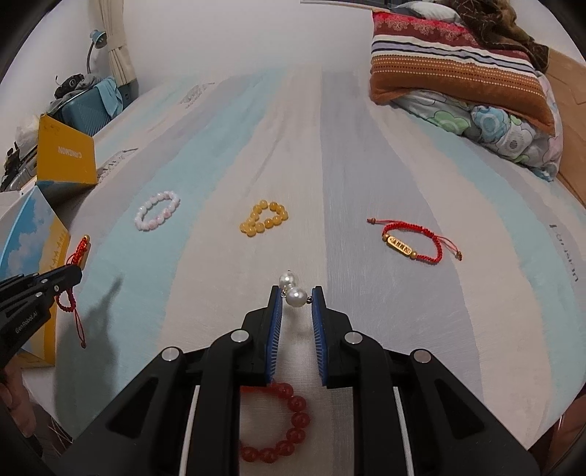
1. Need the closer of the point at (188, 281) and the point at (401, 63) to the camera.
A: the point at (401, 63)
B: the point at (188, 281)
B: the point at (188, 281)
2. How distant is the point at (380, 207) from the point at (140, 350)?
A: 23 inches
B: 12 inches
B: 12 inches
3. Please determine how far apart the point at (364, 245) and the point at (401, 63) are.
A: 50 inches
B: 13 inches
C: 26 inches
C: 26 inches
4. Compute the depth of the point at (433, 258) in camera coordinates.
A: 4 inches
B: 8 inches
B: 8 inches
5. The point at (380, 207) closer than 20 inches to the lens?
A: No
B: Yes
B: Yes
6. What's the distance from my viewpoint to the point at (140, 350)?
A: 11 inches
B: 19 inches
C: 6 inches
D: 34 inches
C: 6 inches
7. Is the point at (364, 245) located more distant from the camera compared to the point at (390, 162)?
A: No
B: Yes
A: No
